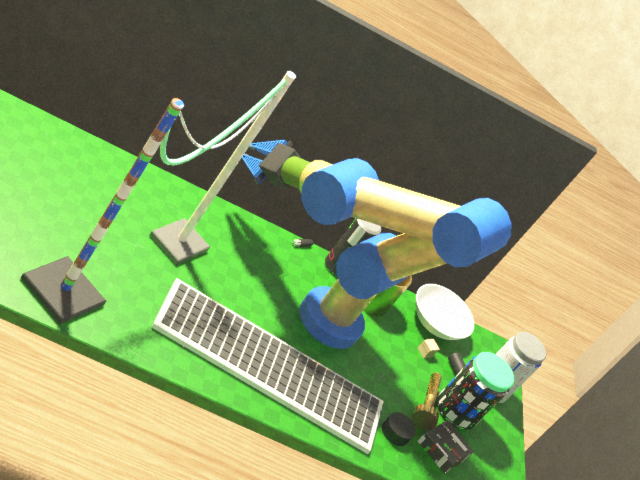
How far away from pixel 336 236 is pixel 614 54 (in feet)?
8.162

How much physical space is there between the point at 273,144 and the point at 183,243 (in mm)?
248

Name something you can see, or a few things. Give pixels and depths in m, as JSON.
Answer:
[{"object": "jar", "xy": [475, 390], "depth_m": 2.483}, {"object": "keyboard", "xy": [269, 365], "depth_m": 2.376}]

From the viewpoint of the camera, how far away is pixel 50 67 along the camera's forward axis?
2.918m

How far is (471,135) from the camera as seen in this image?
2.936m

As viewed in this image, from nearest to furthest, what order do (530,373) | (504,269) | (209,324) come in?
(209,324), (530,373), (504,269)

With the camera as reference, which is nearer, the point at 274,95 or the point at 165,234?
the point at 274,95

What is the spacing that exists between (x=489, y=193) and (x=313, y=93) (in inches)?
18.02

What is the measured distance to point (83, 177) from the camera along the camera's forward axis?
2.484 m

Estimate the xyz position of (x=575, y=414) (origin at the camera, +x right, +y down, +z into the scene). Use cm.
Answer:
(54.2, 37.0, 290.9)

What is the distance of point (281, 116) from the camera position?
294.7cm

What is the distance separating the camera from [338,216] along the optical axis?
2.332m

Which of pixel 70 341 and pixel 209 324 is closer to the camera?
pixel 70 341

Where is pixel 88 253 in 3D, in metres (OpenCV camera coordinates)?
(-0.370, 0.022, 2.195)

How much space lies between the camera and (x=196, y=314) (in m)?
2.369

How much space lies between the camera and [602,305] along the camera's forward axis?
4607mm

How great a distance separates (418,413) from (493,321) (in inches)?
70.50

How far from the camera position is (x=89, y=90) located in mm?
2947
